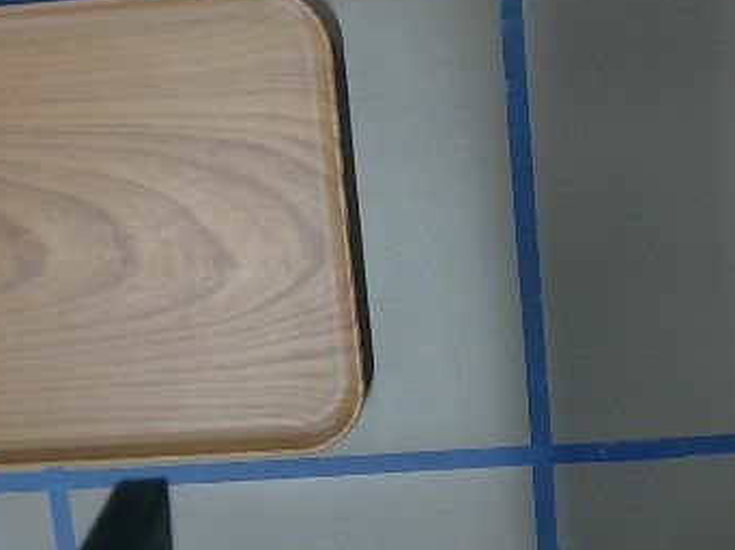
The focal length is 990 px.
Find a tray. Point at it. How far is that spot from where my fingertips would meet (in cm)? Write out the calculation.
Where the fingertips would meet: pixel (467, 499), depth ≈ 16.0 cm
Tray: pixel (37, 235), depth ≈ 47.9 cm
Forward = object depth - fingertip depth = 47.9 - 16.0 = 31.9 cm
Right of the fingertips ≈ -18.4 cm
Down from the fingertips ≈ -1.1 cm
Total distance = sqrt(forward^2 + right^2 + down^2) = sqrt(31.9^2 + (-18.4)^2 + (-1.1)^2) = 36.8 cm
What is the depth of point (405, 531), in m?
0.493
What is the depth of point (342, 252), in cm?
46.8
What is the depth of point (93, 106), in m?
0.466
